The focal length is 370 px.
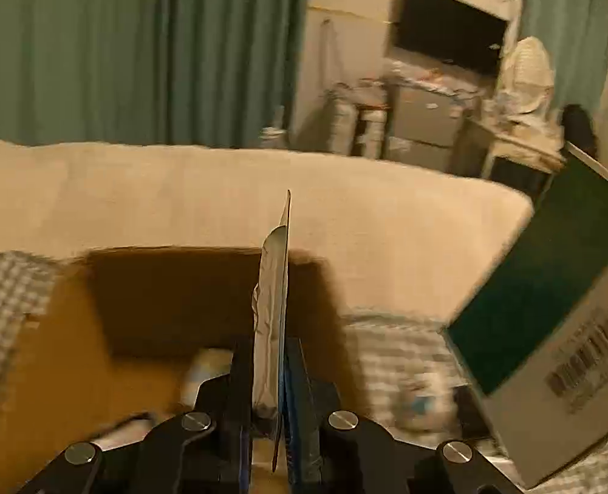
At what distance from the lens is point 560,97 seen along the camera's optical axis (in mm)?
2014

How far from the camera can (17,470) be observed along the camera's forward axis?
0.138 meters

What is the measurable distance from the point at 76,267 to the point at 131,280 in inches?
1.97

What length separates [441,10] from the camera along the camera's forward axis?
1.822 meters

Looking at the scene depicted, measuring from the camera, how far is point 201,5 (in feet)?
6.099

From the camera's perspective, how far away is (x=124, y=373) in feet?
1.103

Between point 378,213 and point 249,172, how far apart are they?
0.745 ft

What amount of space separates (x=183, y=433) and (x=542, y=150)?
2.460m

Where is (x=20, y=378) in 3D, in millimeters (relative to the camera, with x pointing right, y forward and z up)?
(-173, 171, -82)

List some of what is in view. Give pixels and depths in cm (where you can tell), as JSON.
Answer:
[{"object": "cardboard box", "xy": [157, 318], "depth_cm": 32.7}, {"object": "thin sachet", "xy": [276, 300]}]

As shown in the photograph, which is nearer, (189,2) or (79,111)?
(79,111)

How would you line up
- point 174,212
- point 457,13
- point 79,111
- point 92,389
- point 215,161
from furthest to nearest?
1. point 457,13
2. point 79,111
3. point 215,161
4. point 174,212
5. point 92,389

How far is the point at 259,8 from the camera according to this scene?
189.0 cm

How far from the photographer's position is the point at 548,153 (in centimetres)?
190.5

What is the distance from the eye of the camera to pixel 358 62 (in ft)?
6.700

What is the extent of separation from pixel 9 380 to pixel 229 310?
0.668ft

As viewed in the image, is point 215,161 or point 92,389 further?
point 215,161

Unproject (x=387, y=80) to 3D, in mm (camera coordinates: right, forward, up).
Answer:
(499, 1979, 959)
